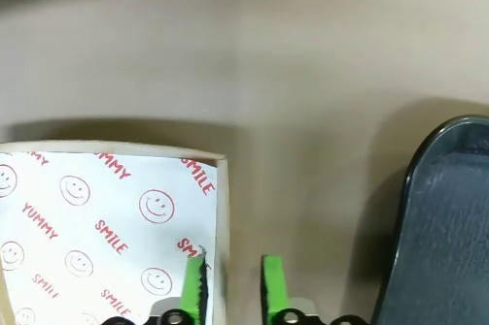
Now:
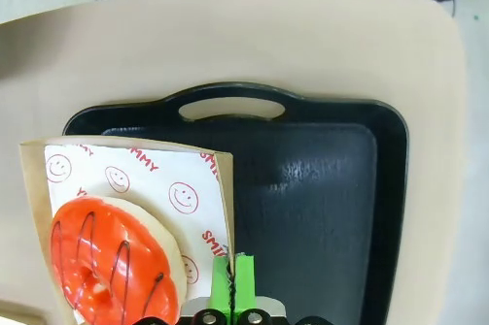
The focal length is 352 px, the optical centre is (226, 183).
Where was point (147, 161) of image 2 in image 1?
moved
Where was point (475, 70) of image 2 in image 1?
out of view
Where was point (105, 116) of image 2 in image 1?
[476, 135]
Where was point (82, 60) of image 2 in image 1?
[410, 7]
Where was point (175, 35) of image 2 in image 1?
out of view
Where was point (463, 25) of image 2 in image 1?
out of view
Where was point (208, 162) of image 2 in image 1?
moved
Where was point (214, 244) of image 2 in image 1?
moved
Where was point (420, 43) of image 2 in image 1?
out of view
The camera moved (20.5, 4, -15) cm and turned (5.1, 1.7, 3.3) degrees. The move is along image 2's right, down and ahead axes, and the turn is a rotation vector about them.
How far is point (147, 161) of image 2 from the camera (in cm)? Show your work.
In image 1: it moved, so can't triangulate
Depth: about 16.1 cm
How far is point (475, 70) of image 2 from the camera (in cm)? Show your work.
In image 1: out of view, so can't triangulate
Depth: about 103.6 cm
